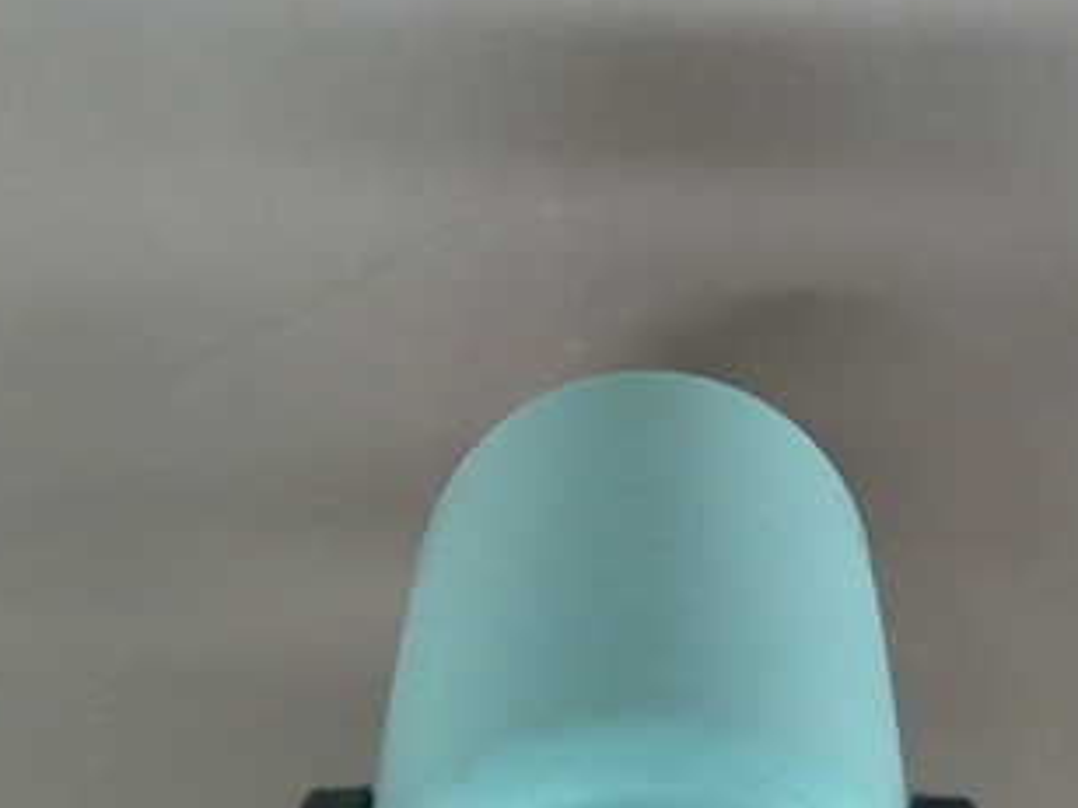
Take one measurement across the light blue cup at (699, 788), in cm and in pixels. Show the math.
Real size ≈ 5.3 cm
Endpoints: (379, 788), (901, 788)
Apparent size = 901 - 379 = 522 px
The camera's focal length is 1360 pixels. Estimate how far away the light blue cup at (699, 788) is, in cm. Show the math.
Depth = focal length · real size / apparent size = 1360 · 5.3 / 522 = 13.8 cm
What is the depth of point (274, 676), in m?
0.330
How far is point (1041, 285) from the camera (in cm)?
30.6
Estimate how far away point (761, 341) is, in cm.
30.9
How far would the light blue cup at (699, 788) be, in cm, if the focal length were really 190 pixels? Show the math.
Depth = focal length · real size / apparent size = 190 · 5.3 / 522 = 1.9 cm
